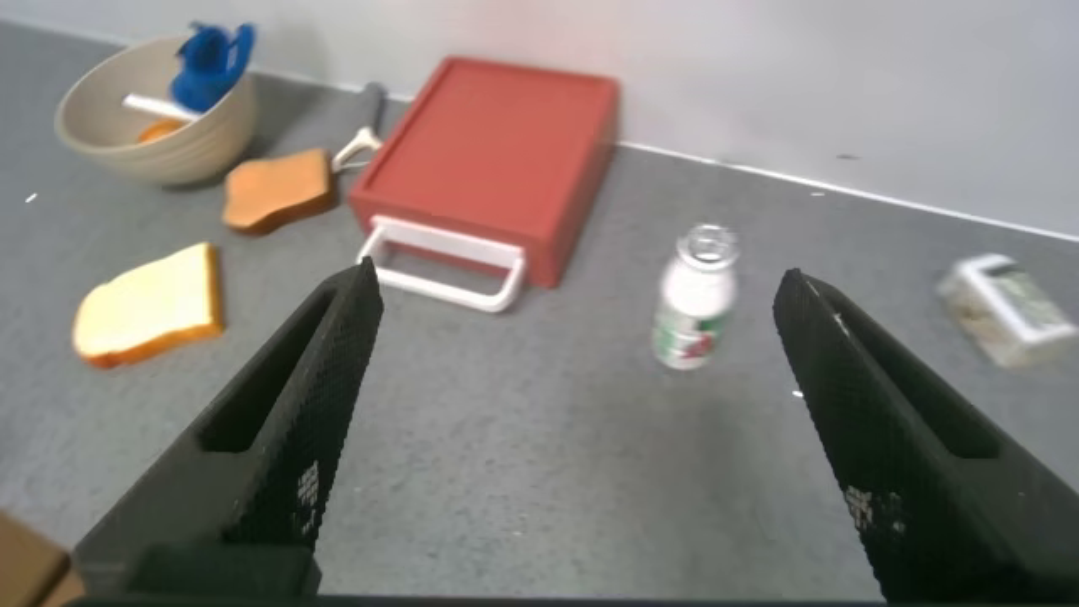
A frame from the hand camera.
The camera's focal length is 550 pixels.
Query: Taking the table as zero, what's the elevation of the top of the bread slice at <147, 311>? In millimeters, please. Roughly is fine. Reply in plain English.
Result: Measured up from the table, the highest point of the bread slice at <147, 311> is at 21 mm.
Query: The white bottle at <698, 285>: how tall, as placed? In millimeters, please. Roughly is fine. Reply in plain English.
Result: In this pose, the height of the white bottle at <698, 285> is 141 mm.
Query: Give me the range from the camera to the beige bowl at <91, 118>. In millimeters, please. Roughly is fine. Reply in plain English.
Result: From where the picture was taken, the beige bowl at <91, 118> is about 598 mm away.
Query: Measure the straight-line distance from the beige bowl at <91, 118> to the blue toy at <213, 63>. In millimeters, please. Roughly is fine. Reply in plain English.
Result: The actual distance between the beige bowl at <91, 118> and the blue toy at <213, 63> is close to 167 mm.
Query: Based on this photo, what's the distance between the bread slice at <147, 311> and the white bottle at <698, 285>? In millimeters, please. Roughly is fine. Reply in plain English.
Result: The direct distance between the bread slice at <147, 311> and the white bottle at <698, 285> works out to 502 mm.
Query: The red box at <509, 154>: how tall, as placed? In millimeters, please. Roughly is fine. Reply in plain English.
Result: The red box at <509, 154> rises 80 mm from the table.
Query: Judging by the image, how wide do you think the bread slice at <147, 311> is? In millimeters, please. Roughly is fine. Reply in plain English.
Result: In reality, the bread slice at <147, 311> is 136 mm wide.
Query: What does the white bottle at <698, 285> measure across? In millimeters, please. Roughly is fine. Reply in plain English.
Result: A gripper closing on the white bottle at <698, 285> needs an opening of about 48 mm.
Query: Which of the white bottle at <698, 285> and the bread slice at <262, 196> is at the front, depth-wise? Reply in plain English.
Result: Looking at the white bottle at <698, 285> and the bread slice at <262, 196>, what sits nearer the lens is the white bottle.
